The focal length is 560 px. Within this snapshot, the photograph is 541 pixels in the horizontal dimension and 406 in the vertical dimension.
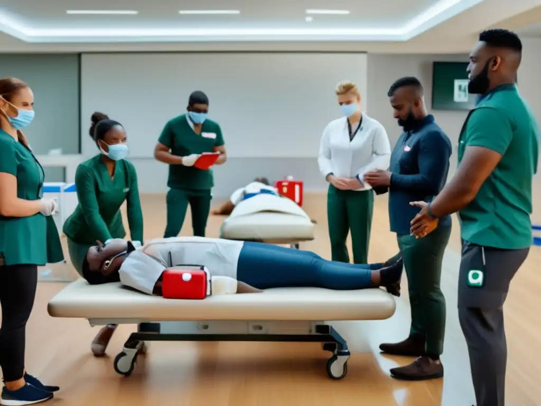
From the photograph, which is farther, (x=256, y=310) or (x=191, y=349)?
(x=191, y=349)

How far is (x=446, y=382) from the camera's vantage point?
2383mm

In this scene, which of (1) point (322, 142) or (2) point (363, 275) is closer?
(2) point (363, 275)

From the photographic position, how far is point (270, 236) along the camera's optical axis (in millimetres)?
3633

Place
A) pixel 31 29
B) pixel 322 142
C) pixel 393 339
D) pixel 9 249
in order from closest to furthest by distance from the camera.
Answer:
pixel 9 249, pixel 393 339, pixel 322 142, pixel 31 29

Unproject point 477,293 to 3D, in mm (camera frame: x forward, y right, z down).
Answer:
(1817, 671, 293)

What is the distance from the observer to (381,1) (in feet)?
21.4

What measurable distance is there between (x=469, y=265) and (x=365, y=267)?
2.67ft

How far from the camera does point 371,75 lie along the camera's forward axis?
952 cm

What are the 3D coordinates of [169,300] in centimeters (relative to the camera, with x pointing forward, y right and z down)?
(229, -41, 40)

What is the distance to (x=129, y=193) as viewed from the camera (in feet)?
9.45

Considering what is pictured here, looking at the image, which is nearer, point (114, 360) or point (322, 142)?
point (114, 360)

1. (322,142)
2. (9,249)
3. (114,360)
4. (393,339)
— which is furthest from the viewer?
(322,142)

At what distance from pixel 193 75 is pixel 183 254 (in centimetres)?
705

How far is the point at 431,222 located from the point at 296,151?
7549 mm

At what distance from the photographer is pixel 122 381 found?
239cm

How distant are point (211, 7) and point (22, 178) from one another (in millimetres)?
5356

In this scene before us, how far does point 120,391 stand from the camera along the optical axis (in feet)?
7.53

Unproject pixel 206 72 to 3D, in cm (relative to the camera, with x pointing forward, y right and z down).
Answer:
(916, -105, -212)

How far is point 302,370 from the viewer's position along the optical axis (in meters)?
2.53

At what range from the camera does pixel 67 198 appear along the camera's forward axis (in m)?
5.47

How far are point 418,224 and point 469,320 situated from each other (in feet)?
1.17

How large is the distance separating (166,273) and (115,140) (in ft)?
2.62
